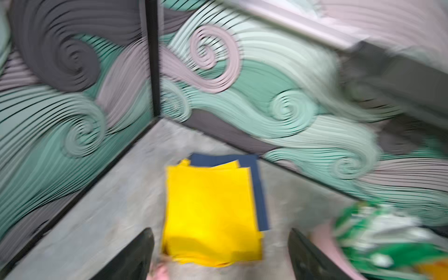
the yellow sheets at 208,208 distance along gripper axis: 205 millimeters
side offset the yellow sheets at 208,208: left 25 millimeters
